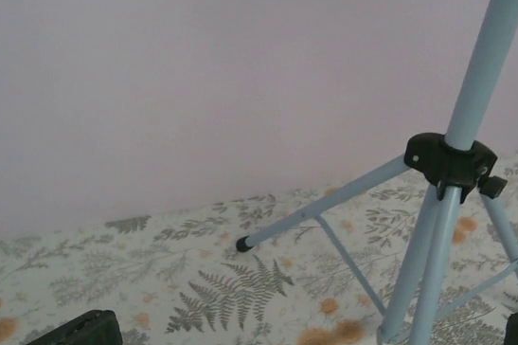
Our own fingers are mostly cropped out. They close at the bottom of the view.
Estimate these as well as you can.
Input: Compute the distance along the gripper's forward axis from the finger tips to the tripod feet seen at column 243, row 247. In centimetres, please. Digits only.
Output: 37.4
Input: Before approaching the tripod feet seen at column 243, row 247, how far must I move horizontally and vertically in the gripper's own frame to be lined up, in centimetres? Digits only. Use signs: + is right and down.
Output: -8.7, 22.6
